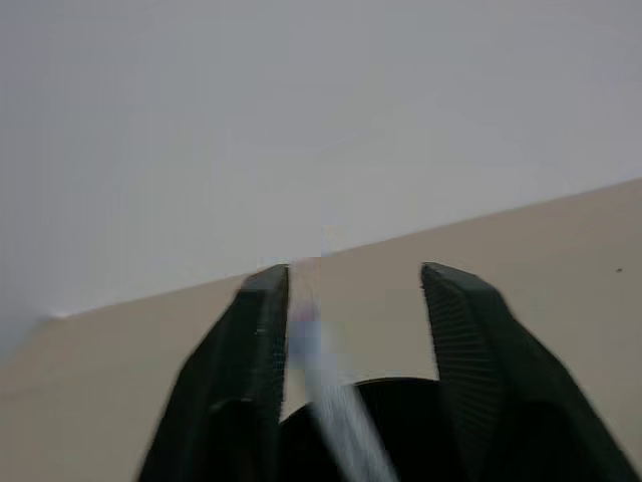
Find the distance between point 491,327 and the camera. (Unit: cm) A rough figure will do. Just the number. 7
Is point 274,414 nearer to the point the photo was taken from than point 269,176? Yes
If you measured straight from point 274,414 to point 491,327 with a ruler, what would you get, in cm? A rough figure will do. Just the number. 4
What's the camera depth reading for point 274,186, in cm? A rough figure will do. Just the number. 62
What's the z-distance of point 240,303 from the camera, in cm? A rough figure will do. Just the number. 8
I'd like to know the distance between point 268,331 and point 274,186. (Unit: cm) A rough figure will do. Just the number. 56
